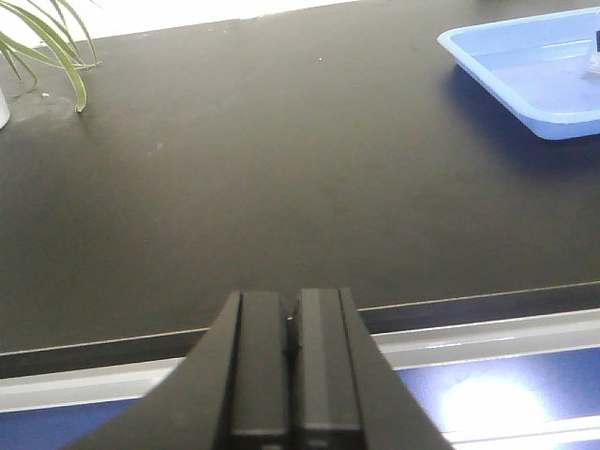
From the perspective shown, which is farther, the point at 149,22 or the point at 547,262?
the point at 149,22

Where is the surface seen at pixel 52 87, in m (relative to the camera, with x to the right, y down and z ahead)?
(-0.351, -0.174, 0.674)

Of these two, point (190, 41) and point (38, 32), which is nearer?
point (38, 32)

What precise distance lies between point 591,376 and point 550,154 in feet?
0.54

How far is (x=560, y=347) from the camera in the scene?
295 millimetres

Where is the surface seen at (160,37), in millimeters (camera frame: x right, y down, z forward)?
(-228, -292, 799)

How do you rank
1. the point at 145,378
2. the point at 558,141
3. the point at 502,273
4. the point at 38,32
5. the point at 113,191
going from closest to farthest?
the point at 502,273, the point at 145,378, the point at 558,141, the point at 113,191, the point at 38,32

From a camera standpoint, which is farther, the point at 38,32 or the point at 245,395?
the point at 38,32

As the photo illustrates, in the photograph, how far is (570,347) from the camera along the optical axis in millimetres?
296

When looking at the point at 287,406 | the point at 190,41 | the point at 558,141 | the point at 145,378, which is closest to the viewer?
the point at 287,406

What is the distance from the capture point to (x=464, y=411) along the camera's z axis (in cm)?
30.7

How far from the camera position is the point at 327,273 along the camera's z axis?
0.986ft

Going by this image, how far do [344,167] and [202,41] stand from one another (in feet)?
1.54

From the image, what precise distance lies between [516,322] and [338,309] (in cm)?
22.1

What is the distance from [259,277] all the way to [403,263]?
9.5cm

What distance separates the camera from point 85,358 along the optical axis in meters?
0.29

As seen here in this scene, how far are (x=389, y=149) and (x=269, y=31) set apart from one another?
43.0cm

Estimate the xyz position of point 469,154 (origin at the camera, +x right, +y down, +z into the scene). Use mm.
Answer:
(148, -43, 383)

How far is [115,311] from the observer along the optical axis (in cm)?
30.3

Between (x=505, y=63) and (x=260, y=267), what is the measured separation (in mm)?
385

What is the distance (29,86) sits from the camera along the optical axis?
690mm

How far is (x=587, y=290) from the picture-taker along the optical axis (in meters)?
0.27

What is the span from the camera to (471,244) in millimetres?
302
